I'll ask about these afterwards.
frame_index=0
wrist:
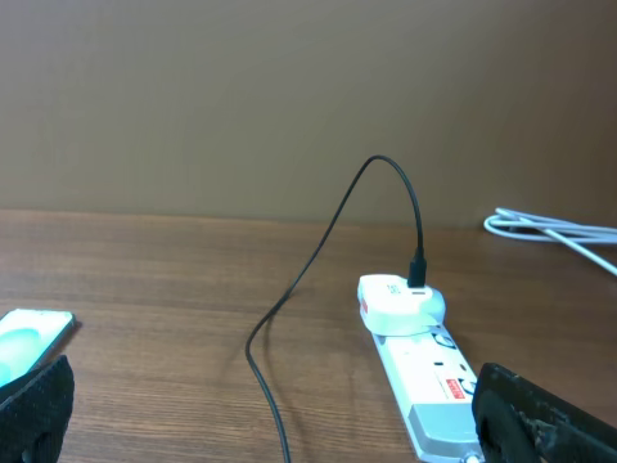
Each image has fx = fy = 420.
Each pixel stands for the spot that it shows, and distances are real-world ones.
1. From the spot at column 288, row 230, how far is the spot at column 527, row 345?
Approximately 0.326 metres.
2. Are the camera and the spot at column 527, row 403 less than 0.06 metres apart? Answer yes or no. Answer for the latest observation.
No.
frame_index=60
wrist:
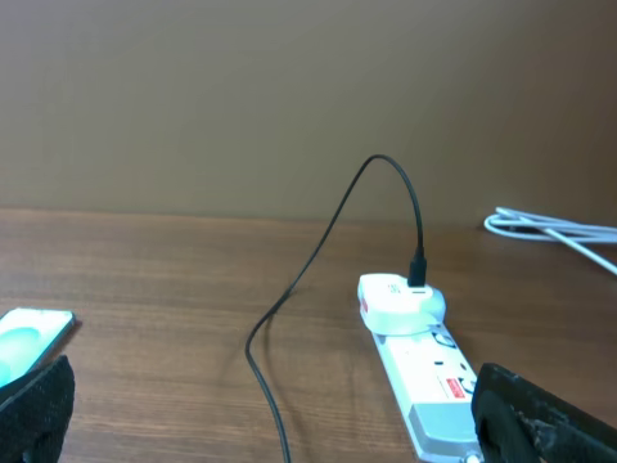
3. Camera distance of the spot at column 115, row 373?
Approximately 0.334 metres.
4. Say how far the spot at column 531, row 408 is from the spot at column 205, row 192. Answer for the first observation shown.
Approximately 0.585 metres.
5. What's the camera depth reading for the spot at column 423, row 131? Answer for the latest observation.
Approximately 0.596 metres.
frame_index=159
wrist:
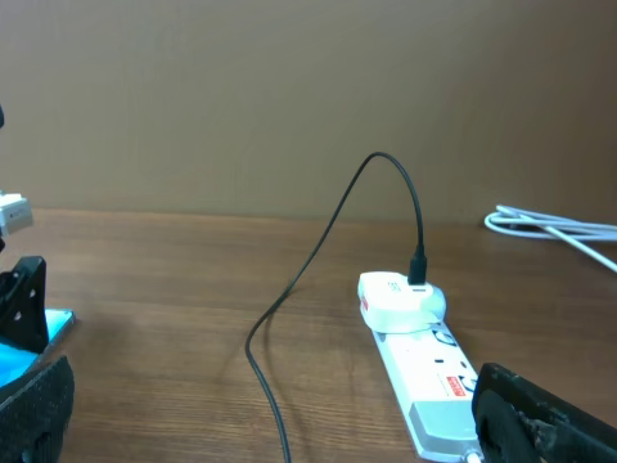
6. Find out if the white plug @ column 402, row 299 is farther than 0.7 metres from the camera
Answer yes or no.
No.
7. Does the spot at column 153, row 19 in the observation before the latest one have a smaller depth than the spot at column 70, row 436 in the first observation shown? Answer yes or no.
No.
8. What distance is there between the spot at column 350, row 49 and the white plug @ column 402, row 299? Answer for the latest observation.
Approximately 0.344 metres.
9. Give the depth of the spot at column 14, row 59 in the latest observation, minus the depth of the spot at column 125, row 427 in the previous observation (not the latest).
0.237 metres.
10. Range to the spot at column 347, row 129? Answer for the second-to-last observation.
Approximately 0.590 metres.
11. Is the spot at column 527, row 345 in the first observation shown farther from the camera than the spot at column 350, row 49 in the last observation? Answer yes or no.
No.
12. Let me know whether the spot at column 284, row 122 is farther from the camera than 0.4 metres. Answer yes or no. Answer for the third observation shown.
Yes.
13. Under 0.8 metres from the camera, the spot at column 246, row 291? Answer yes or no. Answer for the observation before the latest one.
Yes.
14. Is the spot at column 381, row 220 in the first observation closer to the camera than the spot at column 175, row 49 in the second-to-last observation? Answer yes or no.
No.
